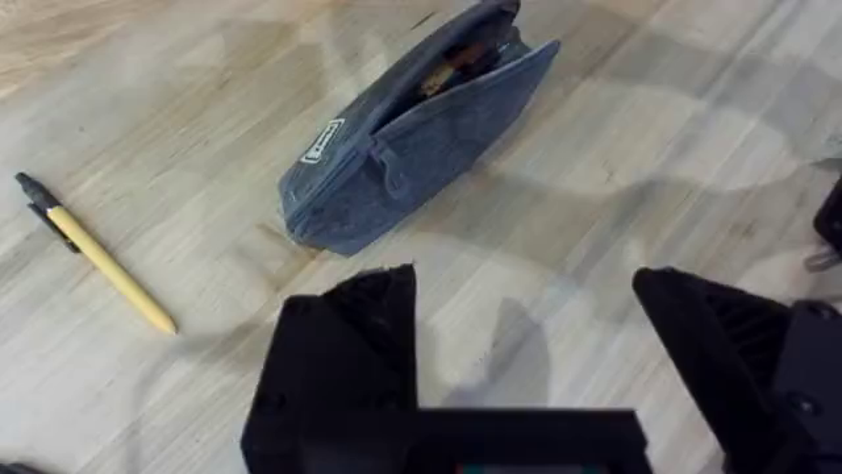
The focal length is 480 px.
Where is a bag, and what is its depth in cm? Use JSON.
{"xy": [416, 129], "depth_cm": 29.6}
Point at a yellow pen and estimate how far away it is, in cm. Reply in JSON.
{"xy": [48, 208], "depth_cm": 31.2}
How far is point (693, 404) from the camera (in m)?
0.381
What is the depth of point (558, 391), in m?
0.361
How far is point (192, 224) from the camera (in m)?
0.336
